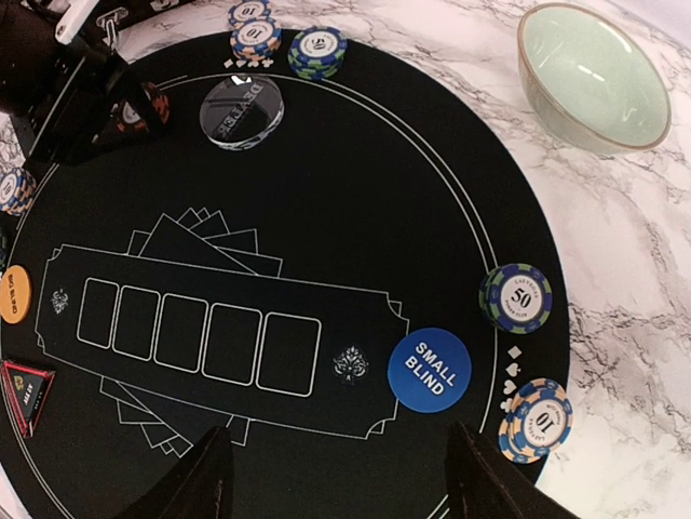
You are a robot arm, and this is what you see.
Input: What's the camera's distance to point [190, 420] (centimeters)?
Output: ~20.6 cm
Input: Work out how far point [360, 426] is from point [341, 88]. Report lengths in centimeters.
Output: ~22.2 cm
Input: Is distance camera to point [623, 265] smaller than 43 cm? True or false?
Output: true
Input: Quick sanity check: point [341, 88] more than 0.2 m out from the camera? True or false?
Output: true
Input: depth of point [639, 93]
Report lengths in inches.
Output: ~7.3 in
